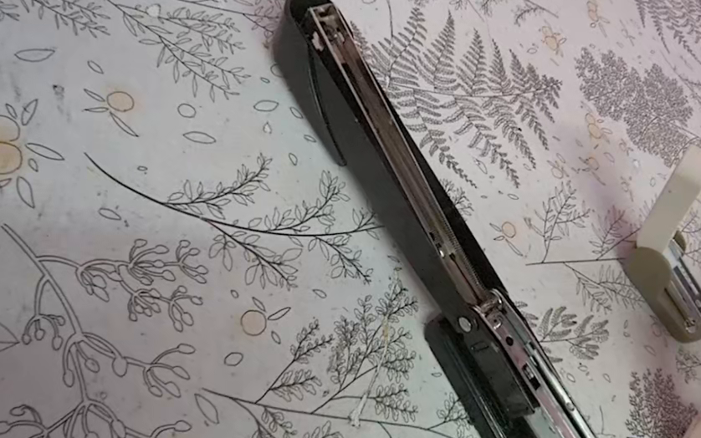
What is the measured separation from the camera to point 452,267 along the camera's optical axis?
22.2 cm

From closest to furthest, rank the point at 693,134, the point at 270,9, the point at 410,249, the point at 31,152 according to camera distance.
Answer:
the point at 31,152 < the point at 410,249 < the point at 270,9 < the point at 693,134

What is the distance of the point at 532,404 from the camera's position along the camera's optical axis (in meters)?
0.211

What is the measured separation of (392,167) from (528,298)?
9.8cm

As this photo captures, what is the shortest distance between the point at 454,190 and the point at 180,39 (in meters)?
0.134

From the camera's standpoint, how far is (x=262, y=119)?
24.2 cm

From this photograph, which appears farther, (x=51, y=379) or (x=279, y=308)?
(x=279, y=308)

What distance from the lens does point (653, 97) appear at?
37.6cm

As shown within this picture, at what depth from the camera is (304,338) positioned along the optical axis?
216 mm

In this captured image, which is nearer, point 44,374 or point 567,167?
point 44,374

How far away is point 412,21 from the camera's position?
29.9cm

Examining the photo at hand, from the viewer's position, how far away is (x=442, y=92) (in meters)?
0.291

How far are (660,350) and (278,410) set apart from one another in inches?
8.48

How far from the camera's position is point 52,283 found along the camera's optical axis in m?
0.192

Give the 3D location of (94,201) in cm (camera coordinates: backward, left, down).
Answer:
(-20.5, 8.4, -0.6)

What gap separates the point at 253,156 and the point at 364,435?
111 mm

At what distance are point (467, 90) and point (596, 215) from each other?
101mm

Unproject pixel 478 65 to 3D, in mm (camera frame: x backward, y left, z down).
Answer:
(-309, -73, -80)

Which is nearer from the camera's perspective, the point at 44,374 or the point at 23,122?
the point at 44,374

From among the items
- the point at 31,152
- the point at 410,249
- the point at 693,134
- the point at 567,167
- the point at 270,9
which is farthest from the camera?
the point at 693,134

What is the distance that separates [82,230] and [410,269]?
0.123 meters

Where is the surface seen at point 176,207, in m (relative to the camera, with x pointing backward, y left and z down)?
(-0.215, 0.061, -0.004)

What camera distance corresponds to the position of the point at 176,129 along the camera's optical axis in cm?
22.6
